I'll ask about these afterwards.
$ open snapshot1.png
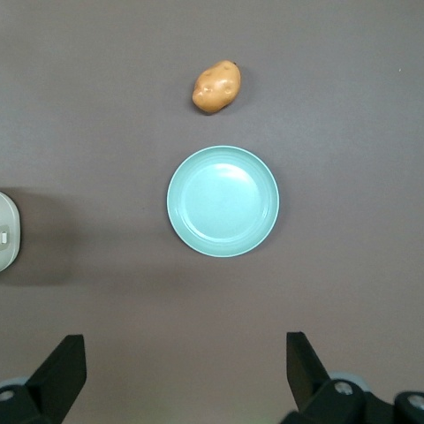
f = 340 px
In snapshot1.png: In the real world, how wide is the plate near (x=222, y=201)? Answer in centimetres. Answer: 19.8cm
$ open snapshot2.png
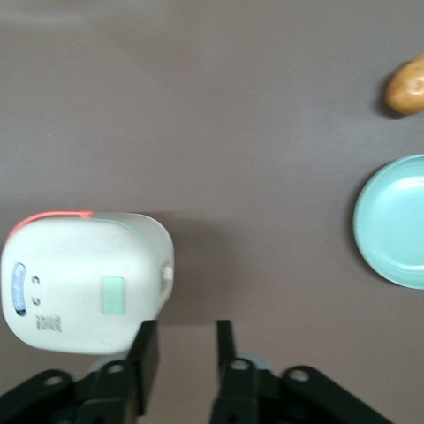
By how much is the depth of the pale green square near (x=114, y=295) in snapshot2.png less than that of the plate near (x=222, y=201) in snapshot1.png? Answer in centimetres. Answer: 23.3cm
